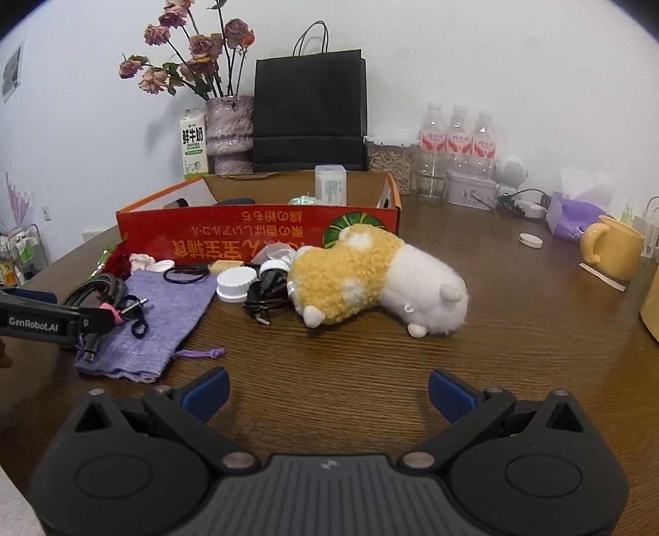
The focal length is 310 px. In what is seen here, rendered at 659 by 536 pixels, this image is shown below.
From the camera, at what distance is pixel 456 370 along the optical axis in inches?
7.71

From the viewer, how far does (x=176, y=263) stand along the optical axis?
12.94 inches

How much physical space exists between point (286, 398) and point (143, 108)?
1.08 meters

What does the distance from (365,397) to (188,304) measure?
0.17m

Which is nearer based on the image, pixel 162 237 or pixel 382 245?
pixel 382 245

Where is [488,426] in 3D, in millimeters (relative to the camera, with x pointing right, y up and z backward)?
(41, -34, -67)

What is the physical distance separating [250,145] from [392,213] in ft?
1.84

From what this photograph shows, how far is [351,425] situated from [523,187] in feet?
2.51

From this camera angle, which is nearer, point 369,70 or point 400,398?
point 400,398

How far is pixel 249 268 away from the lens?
0.949 feet

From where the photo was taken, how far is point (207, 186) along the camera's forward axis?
0.50 meters

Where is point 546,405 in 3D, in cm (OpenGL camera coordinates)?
(6.4, -3.2, -7.0)

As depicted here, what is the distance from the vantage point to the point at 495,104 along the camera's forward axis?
56.5 centimetres

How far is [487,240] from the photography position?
16.54 inches

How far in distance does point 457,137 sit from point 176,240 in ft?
2.08

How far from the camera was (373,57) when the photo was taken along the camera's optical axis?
578mm

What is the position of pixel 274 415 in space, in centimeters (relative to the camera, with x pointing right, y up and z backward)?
(-3.3, -6.8, -16.7)

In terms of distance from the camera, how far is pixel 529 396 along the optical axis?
6.70 inches

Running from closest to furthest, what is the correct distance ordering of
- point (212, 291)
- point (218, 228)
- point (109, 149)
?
point (212, 291), point (218, 228), point (109, 149)

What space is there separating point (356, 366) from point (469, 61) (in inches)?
30.31

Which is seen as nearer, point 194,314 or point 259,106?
point 194,314

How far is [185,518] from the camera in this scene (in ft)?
0.12

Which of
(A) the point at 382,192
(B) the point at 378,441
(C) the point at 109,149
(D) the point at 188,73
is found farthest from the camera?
(C) the point at 109,149
